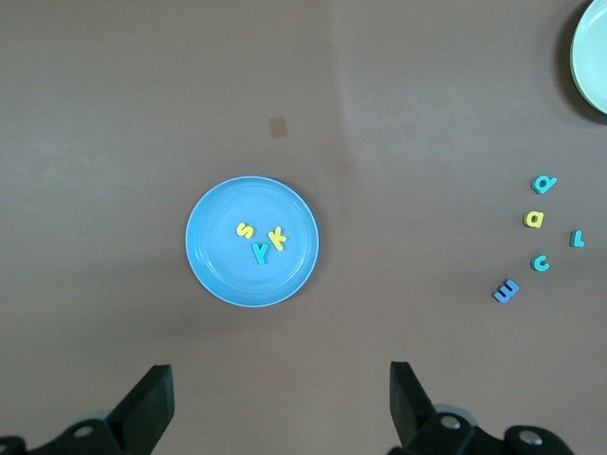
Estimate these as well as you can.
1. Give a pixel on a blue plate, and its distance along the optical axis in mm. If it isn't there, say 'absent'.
[226, 273], 568 mm
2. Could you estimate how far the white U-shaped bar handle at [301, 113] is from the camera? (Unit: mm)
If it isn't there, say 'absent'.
absent
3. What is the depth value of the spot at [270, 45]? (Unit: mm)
approx. 533 mm
